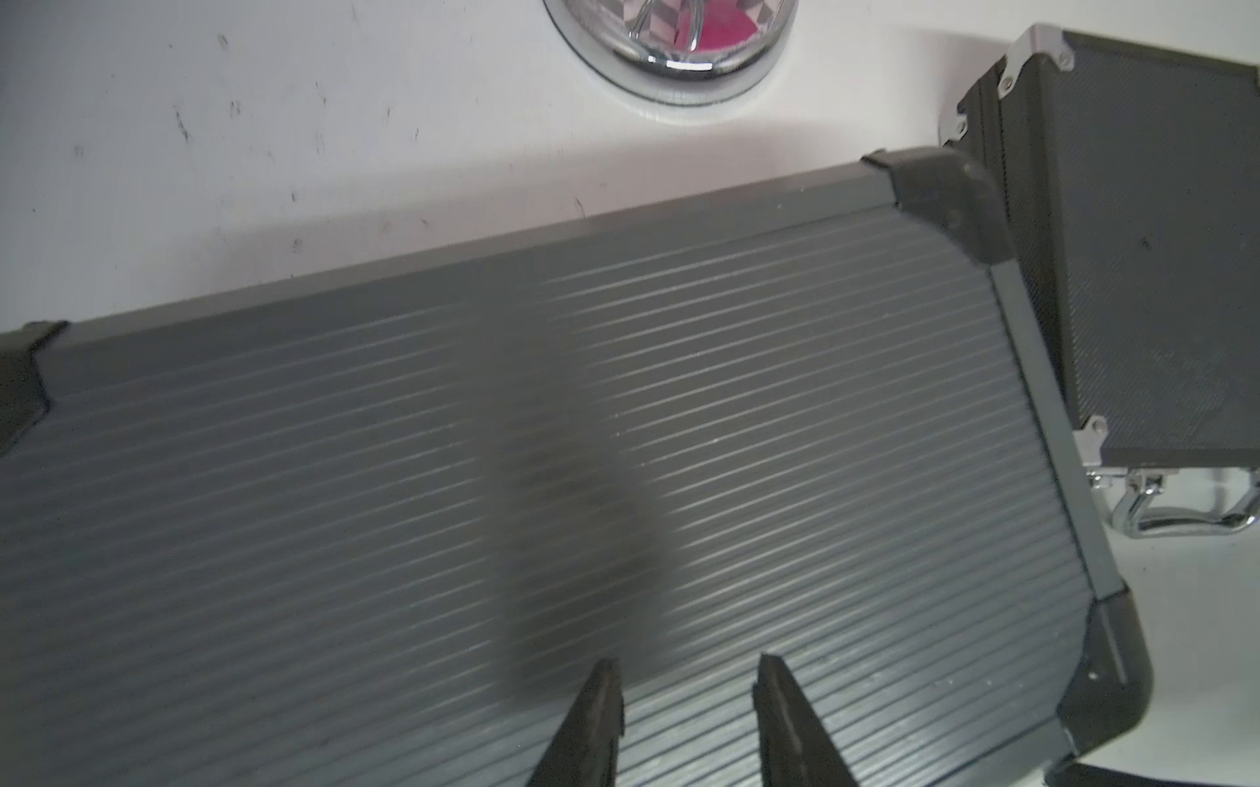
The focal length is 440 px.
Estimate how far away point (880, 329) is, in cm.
15.0
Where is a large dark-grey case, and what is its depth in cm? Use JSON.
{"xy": [1113, 132], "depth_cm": 22.1}
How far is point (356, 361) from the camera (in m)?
0.121
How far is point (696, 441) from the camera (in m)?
0.135
